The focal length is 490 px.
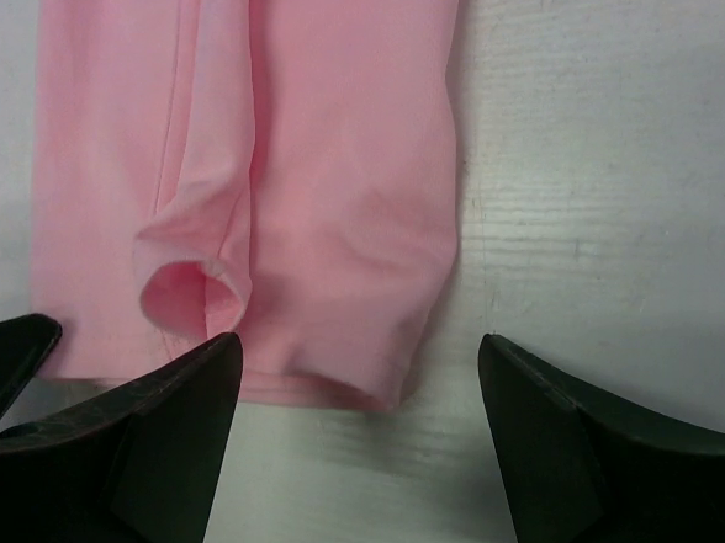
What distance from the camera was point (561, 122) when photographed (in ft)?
0.472

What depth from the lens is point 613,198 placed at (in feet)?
0.448

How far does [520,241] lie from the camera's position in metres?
0.147

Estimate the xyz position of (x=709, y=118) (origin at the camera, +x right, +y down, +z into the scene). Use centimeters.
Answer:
(9.2, -4.1, 12.8)

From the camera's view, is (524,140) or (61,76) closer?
(524,140)

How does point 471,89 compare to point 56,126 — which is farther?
point 56,126

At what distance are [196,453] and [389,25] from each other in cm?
14.3

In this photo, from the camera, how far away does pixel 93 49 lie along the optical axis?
229 millimetres

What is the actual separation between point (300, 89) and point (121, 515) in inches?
5.74

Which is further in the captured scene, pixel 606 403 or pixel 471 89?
pixel 471 89

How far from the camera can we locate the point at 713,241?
126 millimetres

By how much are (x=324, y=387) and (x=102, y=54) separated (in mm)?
189

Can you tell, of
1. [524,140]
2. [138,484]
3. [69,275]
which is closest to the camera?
[138,484]

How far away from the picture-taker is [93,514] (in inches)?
2.71

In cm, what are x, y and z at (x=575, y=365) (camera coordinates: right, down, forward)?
(6.1, 2.7, 13.8)

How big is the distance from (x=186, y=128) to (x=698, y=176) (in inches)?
6.86

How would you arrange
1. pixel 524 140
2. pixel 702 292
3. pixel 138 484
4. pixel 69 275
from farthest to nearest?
pixel 69 275
pixel 524 140
pixel 702 292
pixel 138 484

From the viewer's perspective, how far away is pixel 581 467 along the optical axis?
78 mm

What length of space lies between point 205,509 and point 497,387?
79 millimetres

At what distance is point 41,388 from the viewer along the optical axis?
240 mm

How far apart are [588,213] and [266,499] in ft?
0.493

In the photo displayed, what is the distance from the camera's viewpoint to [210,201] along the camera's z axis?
0.175 meters

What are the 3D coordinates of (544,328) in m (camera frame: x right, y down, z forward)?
(0.053, 0.017, 0.142)
